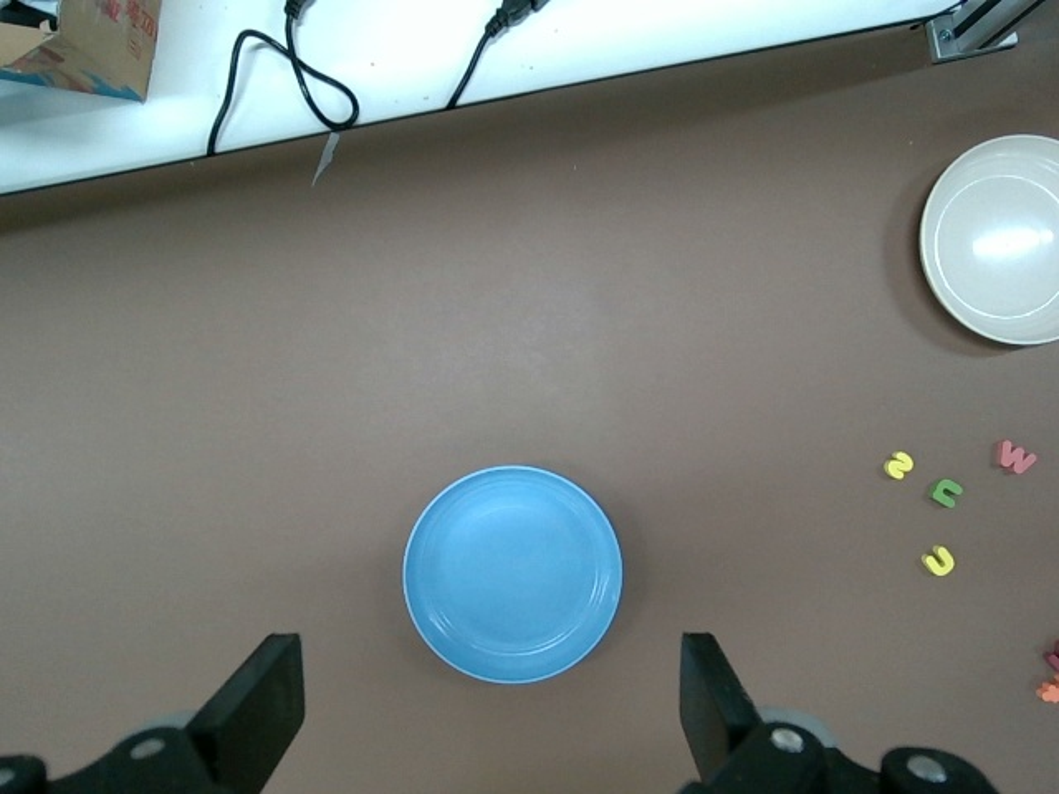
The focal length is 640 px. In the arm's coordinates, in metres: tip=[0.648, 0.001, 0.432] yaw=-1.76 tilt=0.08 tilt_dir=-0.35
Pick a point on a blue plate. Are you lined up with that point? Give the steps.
Blue plate: at (515, 573)
Spot straight below the gripper: (519, 468)
Gap right in the image: about -0.005 m
Gap up in the image: about -0.100 m
Image right, in the arm's axes = (cos(yaw), sin(yaw)) = (cos(-1.76), sin(-1.76)) = (-0.188, -0.982)
Image up, in the arm's axes = (-sin(yaw), cos(yaw)) = (0.982, -0.188)
Move = gap right * image right + gap up * image up = -0.005 * (-0.188, -0.982) + (-0.100) * (0.982, -0.188) = (-0.097, 0.024) m
New position = tip + move = (0.648, 0.001) + (-0.097, 0.024) = (0.551, 0.025) m
Length of the move = sqrt((-0.097)^2 + 0.024^2) = 0.100 m
Lined up (within 0.02 m)? 0.100 >= 0.02, so no
